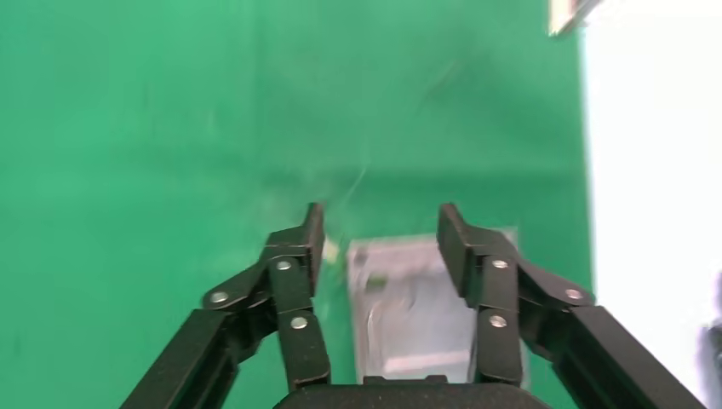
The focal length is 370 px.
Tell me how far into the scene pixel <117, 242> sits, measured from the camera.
around 22.7 cm
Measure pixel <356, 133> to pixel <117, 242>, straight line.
around 16.3 cm
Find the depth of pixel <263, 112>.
around 23.5 cm
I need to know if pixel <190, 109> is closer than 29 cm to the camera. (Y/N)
Y
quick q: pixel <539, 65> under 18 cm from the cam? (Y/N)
N
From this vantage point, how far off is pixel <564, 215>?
around 25.0 cm
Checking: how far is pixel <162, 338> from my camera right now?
around 22.7 cm
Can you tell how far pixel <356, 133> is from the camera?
around 23.8 cm
